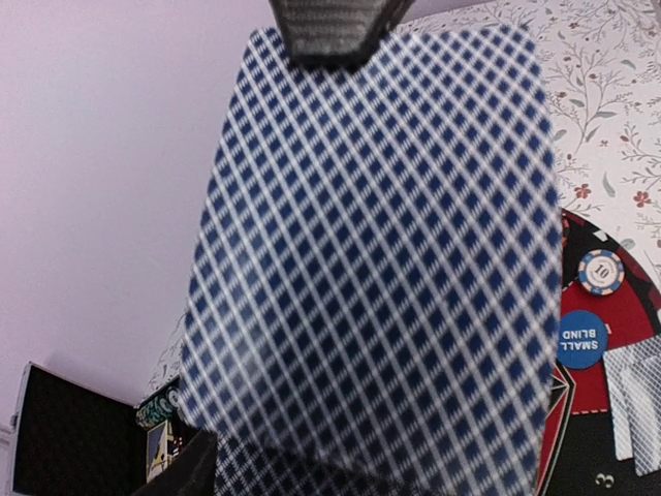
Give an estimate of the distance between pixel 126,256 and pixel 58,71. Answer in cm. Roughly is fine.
34 cm.

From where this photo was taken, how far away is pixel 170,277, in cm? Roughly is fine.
61 cm.

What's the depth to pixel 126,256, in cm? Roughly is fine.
54 cm.

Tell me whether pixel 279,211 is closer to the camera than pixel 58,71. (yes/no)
Yes.

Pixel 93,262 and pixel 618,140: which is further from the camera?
Pixel 93,262.

